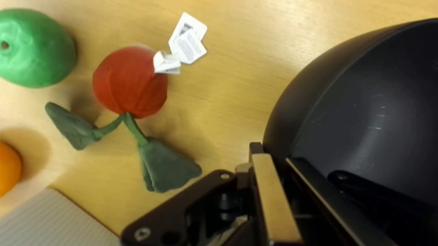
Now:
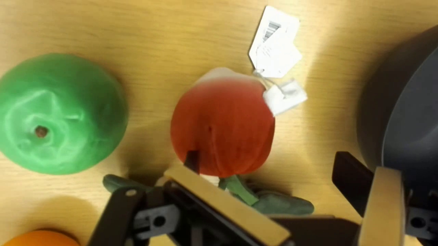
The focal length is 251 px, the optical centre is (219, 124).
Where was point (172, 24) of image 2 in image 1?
[118, 12]
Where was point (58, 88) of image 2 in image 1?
[22, 22]
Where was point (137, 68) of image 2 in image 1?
[90, 36]
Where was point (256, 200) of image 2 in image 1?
[146, 142]
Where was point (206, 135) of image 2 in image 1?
[106, 72]
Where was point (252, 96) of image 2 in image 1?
[142, 55]
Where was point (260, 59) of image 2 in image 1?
[175, 47]
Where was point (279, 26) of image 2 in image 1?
[191, 27]
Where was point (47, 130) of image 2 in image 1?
[8, 44]
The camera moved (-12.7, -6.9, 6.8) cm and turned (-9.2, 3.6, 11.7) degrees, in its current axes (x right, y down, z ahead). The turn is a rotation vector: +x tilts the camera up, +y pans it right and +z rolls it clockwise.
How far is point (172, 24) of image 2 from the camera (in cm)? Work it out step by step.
Same point in image 1: (118, 12)
Lens distortion: small
Corrected for the turn = (118, 12) rotated by (9.2, -3.6, -11.7) degrees = (62, -17)
Disparity in x = 62 - 172 = -110 px
Pixels from centre = 62 - 219 = -157 px
Depth = (focal length * move right - pixels from centre * move ahead) / disparity = (251 * (-12.7) - (-157) * 6.8) / (-110) = (-3187.7 - (-1067.6)) / (-110) = -2120.1 / (-110) = 19.3 cm
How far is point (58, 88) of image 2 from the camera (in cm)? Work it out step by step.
Same point in image 1: (22, 22)
Lens distortion: small
Corrected for the turn = (22, 22) rotated by (9.2, -3.6, -11.7) degrees = (-44, 15)
Disparity in x = -44 - 58 = -102 px
Pixels from centre = -44 - 219 = -263 px
Depth = (focal length * move right - pixels from centre * move ahead) / disparity = (251 * (-12.7) - (-263) * 6.8) / (-102) = (-3187.7 - (-1788.4)) / (-102) = -1399.3 / (-102) = 13.7 cm
